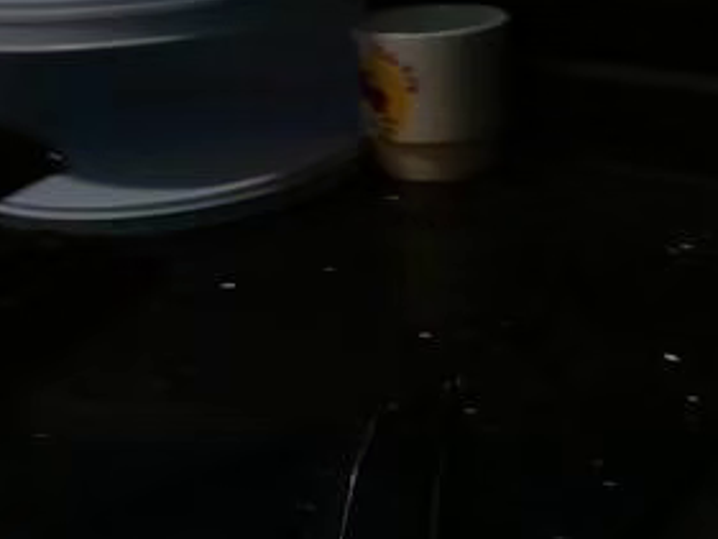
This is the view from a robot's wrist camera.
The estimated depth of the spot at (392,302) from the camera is 42.9 cm.
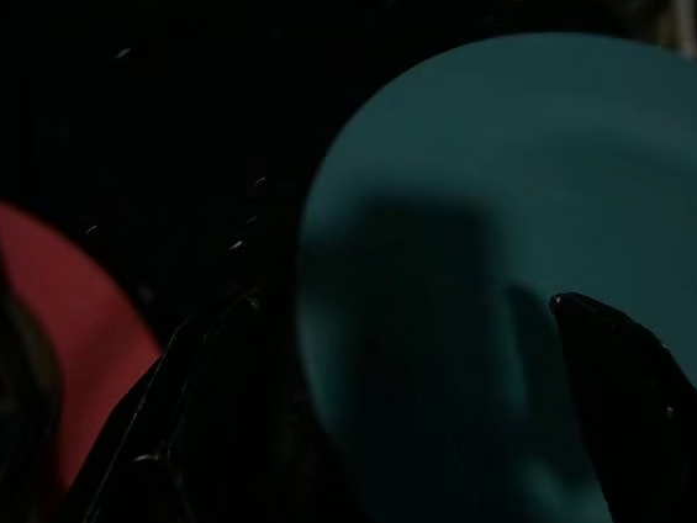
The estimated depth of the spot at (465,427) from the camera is 12.2 cm.
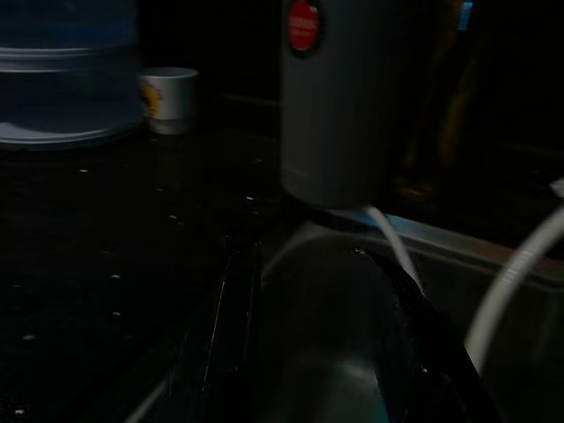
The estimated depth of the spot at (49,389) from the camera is 17.8 cm.
